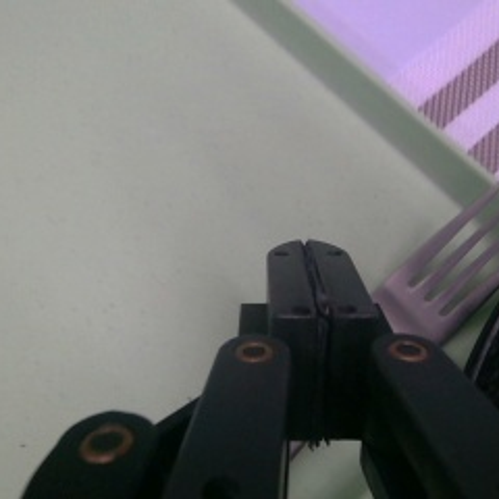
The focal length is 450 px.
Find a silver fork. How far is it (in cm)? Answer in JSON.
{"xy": [427, 296], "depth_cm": 13.7}
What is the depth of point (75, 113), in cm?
15.9
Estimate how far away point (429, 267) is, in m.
0.139
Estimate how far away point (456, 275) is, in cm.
13.9
